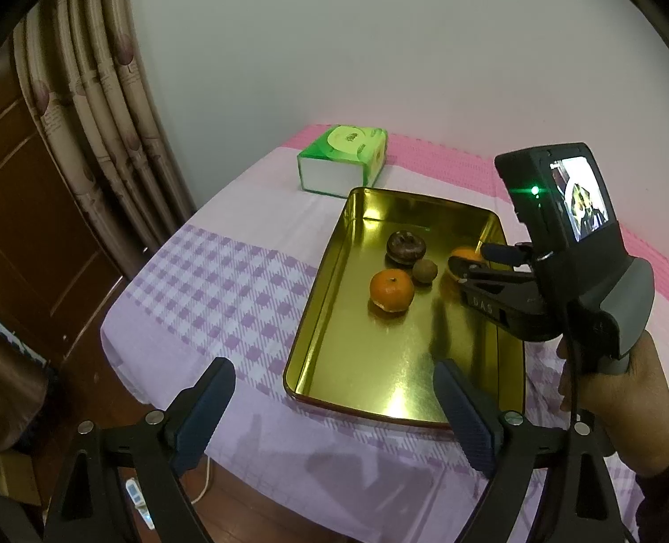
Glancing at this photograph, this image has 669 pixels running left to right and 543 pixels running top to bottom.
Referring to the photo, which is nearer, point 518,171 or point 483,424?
point 483,424

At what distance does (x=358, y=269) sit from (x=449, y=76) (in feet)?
1.353

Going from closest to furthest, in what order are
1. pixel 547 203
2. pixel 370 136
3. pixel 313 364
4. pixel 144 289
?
pixel 547 203 → pixel 313 364 → pixel 144 289 → pixel 370 136

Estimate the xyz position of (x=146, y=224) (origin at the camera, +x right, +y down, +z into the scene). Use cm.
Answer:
(-74.5, -19.9, 89.3)

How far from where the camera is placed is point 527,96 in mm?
322

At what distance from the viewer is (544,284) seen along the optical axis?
0.114 metres

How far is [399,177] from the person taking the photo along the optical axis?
408 mm

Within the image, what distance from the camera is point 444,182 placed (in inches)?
15.84

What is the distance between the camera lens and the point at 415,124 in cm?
48.5

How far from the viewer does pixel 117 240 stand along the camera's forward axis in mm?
782

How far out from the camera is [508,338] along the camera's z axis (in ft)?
0.667

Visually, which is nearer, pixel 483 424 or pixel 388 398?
pixel 483 424

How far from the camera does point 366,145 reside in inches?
13.84

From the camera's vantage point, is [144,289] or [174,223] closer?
[144,289]

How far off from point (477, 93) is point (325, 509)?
2.030ft

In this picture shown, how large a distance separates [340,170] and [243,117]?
0.495 m

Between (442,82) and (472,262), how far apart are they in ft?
1.308

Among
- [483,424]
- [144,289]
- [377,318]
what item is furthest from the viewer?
[144,289]

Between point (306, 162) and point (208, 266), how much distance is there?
0.616ft

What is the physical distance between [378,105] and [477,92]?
20.7 centimetres

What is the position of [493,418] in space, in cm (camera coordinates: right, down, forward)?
(5.0, 4.5, 6.6)

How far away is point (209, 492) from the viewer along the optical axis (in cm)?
49.4

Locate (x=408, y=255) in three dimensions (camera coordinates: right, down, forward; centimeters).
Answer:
(7.6, -1.7, 27.6)
